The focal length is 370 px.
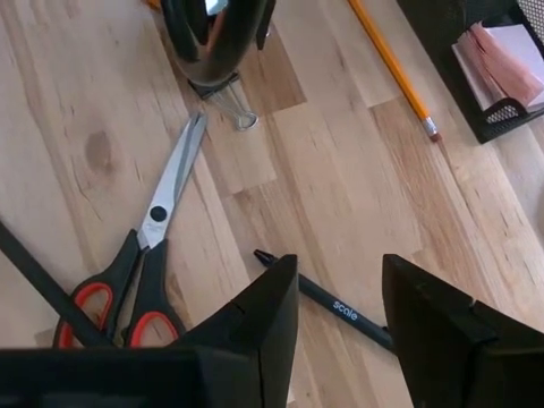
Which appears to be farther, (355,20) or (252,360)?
(355,20)

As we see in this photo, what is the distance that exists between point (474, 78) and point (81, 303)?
1.080ft

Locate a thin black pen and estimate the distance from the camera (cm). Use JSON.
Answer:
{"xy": [337, 305], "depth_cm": 24.5}

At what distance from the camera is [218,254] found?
25.4cm

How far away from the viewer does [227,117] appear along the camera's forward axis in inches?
10.84

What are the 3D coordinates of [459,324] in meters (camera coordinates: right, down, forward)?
(0.033, 0.021, 0.061)

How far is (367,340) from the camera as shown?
0.25m

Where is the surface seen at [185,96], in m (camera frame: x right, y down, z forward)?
(-0.062, -0.078, 0.277)

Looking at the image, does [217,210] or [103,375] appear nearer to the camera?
[103,375]

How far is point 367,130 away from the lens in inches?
11.08

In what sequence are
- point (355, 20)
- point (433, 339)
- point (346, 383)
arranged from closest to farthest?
point (433, 339) < point (346, 383) < point (355, 20)

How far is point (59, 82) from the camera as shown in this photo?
272 mm

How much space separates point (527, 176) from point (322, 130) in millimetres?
176

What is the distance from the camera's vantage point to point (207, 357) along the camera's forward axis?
0.04 m

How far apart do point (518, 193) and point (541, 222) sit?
3.0cm

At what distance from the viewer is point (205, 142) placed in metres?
0.27

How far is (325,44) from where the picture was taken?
295mm

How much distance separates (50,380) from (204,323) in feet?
0.10
